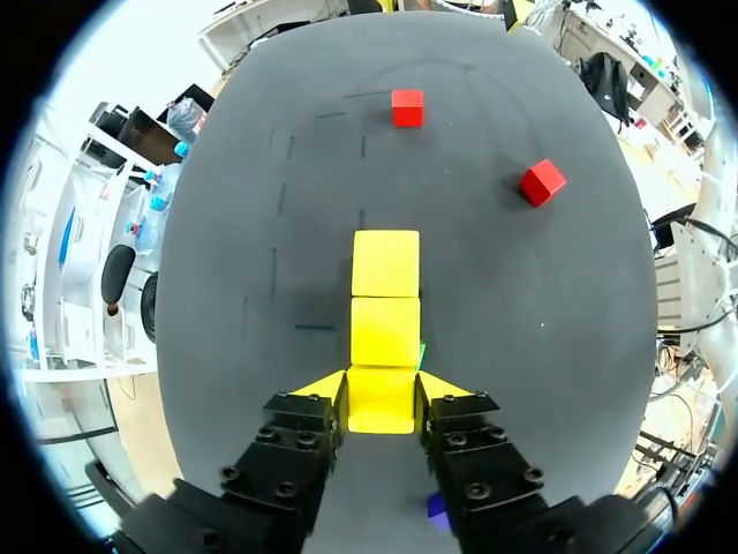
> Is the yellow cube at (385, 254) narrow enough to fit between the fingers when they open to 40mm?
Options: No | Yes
Yes
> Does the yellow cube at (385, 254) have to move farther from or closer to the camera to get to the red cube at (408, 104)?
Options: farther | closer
farther
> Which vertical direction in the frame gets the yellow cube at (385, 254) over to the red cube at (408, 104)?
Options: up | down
up
